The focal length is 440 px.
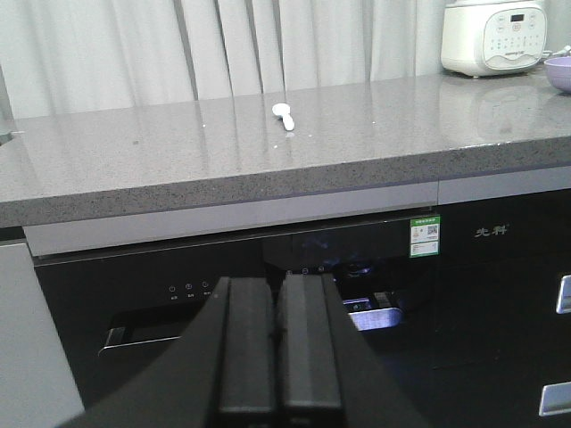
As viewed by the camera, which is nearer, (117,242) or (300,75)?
(117,242)

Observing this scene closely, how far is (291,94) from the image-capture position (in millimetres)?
1160

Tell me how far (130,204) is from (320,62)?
770 mm

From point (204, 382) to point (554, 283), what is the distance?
32.46 inches

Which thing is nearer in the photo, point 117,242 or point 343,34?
point 117,242

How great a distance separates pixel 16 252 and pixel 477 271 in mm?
692

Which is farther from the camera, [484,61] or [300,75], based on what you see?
[300,75]

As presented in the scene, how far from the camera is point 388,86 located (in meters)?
1.104

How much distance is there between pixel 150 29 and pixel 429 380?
3.350ft

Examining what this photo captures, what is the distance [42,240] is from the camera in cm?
62.6

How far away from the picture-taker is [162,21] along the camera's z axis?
3.713 feet

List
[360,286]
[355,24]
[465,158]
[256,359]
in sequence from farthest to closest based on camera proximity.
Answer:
[355,24] → [360,286] → [465,158] → [256,359]

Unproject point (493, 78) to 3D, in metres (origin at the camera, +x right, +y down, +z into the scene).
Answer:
(0.515, -0.273, 1.048)

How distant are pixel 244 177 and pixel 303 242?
134 millimetres

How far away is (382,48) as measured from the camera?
3.872ft

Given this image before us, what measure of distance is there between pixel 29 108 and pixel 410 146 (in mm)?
1030

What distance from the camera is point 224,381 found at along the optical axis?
79 millimetres

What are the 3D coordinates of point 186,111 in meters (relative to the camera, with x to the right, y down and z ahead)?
(-0.212, -0.199, 1.059)

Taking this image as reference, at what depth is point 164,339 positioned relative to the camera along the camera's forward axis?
2.216 feet

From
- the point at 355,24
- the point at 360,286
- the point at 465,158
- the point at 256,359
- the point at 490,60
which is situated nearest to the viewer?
the point at 256,359

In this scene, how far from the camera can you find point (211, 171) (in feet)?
2.084

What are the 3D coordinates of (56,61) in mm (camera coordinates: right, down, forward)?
(-567, -345, 1154)

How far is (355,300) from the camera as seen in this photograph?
69.9 cm
